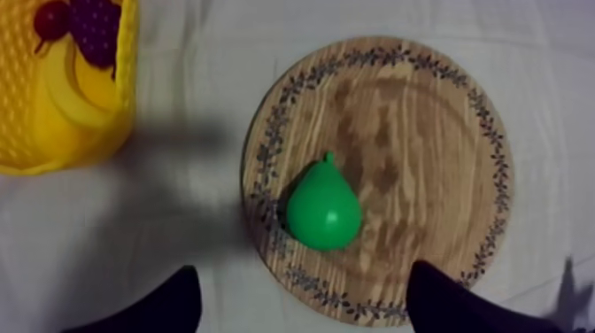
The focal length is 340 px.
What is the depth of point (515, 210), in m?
0.40
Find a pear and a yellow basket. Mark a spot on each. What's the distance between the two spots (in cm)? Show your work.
Pear: pixel (325, 210), depth ≈ 32.0 cm
Yellow basket: pixel (27, 133), depth ≈ 30.7 cm
Gap across the image ≈ 35.2 cm
Depth gap = 32.0 - 30.7 = 1.3 cm
Distance = √(gap across the image² + depth gap²) = √(35.2² + 1.3²) = 35.2 cm
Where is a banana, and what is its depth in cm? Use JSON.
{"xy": [72, 98], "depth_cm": 31.6}
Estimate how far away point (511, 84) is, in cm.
40.7
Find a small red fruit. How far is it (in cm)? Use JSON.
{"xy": [52, 19], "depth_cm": 29.0}
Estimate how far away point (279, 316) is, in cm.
36.2
